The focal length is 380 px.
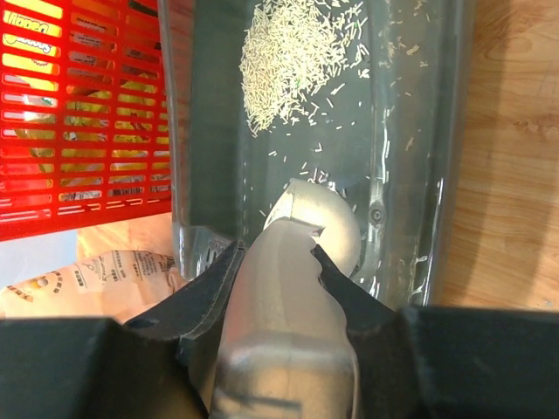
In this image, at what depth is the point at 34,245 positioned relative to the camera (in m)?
0.890

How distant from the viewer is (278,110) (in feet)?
1.184

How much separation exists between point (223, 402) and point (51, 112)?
363 mm

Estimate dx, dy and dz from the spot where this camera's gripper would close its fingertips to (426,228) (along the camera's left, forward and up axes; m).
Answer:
(-0.083, 0.042, 0.008)

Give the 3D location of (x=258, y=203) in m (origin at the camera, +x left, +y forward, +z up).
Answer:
(0.022, 0.387, 0.006)

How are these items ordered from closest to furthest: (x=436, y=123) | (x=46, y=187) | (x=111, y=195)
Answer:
(x=436, y=123)
(x=46, y=187)
(x=111, y=195)

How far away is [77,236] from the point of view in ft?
2.937

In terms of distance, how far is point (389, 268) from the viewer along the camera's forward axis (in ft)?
0.652

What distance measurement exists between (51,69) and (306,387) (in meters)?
0.372

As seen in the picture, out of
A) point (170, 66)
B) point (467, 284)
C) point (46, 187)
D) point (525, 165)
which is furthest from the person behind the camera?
point (46, 187)

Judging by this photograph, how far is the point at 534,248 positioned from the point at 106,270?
395mm

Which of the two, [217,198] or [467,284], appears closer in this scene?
[467,284]

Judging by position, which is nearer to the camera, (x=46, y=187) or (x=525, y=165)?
(x=525, y=165)

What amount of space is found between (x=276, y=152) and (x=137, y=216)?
0.198 metres

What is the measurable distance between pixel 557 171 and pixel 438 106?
8.3 cm

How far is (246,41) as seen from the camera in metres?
0.386

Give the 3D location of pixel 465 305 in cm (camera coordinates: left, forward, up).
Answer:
(-12.1, 24.4, -6.2)

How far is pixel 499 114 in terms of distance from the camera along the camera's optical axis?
0.747 ft

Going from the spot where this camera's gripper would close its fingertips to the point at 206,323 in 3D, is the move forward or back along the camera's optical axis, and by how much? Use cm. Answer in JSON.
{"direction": "back", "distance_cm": 7.3}

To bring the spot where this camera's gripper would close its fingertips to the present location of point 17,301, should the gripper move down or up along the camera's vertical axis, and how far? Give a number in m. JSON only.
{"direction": "down", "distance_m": 0.070}

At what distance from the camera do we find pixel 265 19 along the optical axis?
368 millimetres

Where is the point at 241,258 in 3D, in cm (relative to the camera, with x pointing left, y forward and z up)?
(1.4, 13.5, -1.8)

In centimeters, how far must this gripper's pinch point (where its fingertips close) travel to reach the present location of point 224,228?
23.6

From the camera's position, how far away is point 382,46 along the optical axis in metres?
0.279

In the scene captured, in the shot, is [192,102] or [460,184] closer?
[460,184]

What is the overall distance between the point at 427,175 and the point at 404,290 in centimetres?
6.1

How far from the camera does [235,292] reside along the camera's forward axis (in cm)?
10.1
